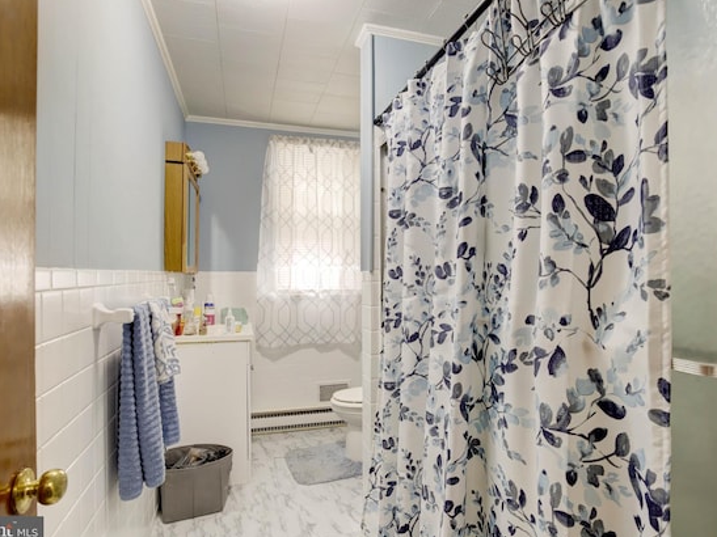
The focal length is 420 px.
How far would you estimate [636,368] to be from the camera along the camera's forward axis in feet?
2.27

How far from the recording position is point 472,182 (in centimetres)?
113

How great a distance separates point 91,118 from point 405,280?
3.59 ft

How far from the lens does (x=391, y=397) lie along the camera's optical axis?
1.56m

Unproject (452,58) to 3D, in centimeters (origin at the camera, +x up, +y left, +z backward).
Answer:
(63, -29, -125)

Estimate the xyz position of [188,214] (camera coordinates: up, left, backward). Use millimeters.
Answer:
(337, 1052, -2631)

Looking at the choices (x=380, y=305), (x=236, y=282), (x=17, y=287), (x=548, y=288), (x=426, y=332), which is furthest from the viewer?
(x=236, y=282)

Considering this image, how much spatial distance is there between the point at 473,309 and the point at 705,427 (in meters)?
0.54

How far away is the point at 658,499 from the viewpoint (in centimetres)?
64

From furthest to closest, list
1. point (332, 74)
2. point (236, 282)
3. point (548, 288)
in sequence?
point (236, 282)
point (332, 74)
point (548, 288)

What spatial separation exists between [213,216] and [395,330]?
235cm

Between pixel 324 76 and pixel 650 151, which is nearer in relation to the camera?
pixel 650 151

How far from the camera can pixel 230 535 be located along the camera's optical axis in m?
2.08

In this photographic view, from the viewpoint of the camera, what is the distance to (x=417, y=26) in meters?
2.09

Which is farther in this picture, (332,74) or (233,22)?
(332,74)

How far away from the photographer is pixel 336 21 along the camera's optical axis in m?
2.04

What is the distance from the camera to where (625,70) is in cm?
73

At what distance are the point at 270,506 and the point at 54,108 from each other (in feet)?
7.02

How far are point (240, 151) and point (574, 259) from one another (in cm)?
317

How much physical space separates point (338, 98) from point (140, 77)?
4.58 feet

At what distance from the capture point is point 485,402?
3.74 feet

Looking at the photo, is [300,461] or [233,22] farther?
[300,461]

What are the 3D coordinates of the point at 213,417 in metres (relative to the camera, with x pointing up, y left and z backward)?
(-0.87, 0.84, -2.47)
